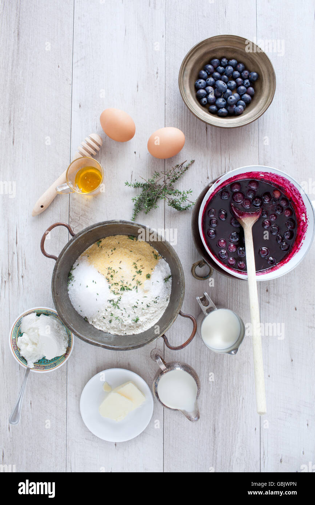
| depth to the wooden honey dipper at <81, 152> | 26.5 inches |
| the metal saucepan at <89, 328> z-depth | 24.7 inches |
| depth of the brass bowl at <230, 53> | 26.4 inches |
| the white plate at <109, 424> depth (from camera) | 27.0 inches |
